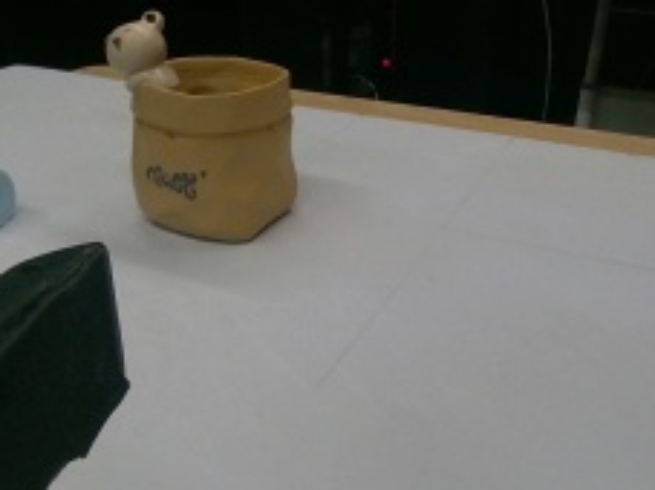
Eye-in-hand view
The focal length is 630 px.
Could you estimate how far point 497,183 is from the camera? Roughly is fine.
About 15 inches

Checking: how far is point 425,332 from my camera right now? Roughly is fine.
About 10 inches

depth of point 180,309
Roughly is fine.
About 11 inches

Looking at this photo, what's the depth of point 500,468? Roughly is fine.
About 7 inches

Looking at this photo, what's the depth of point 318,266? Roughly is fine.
About 12 inches

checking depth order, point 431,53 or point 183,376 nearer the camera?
Point 183,376

